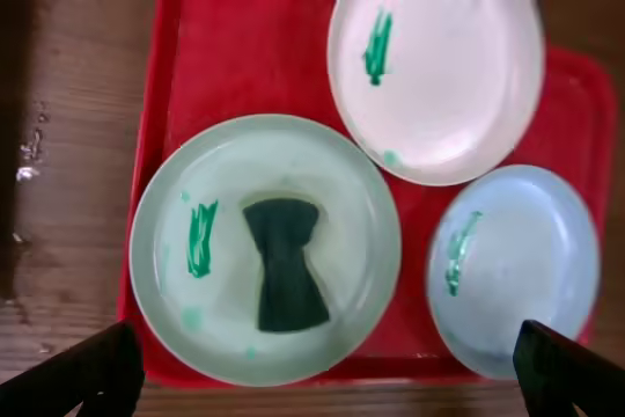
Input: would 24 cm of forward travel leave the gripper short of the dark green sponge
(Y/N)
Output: N
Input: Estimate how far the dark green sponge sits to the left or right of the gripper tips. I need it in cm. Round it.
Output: 3 cm left
